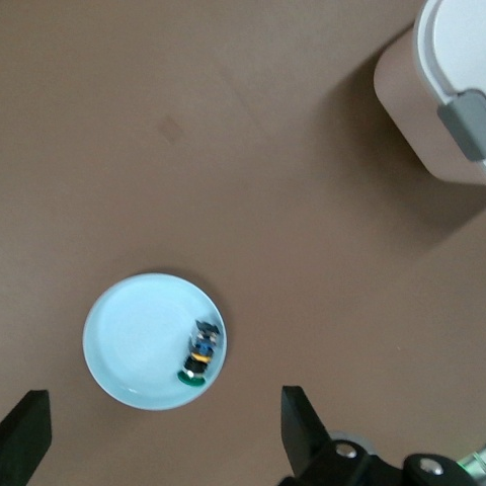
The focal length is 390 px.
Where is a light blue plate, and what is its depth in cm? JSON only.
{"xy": [140, 326], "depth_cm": 52.2}
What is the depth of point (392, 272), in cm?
53.2
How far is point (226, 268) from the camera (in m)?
0.519
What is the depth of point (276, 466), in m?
0.564
